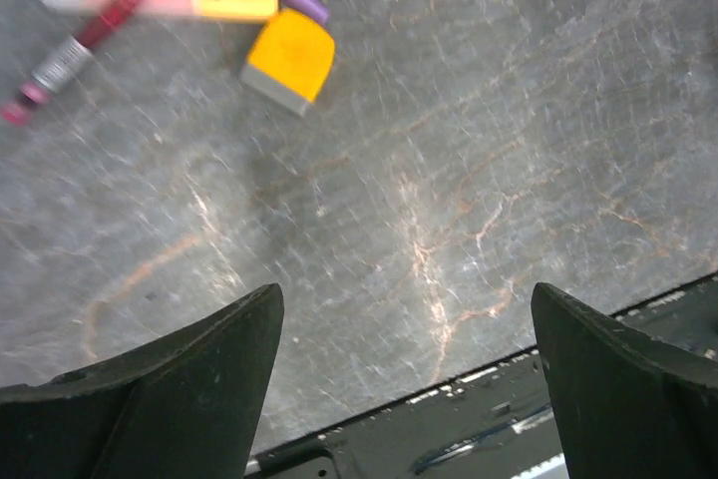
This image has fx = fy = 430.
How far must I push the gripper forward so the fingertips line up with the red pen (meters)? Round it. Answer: approximately 0.14 m
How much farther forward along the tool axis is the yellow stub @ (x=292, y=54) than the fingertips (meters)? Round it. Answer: approximately 0.17 m
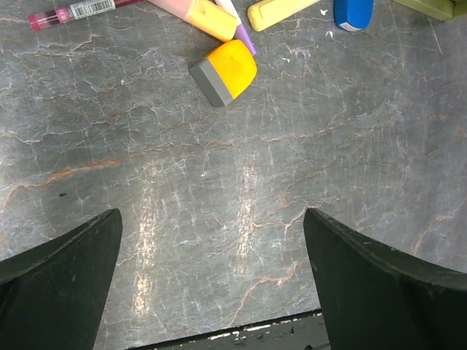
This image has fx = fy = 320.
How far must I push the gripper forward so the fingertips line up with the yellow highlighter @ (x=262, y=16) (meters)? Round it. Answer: approximately 0.22 m
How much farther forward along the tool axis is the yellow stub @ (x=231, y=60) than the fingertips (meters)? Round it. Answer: approximately 0.17 m
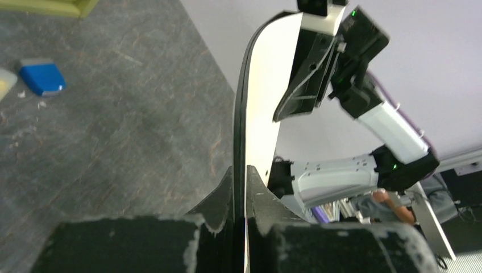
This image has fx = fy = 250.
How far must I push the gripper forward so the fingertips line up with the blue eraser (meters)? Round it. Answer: approximately 0.22 m
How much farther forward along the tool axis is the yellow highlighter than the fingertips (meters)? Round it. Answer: approximately 0.19 m
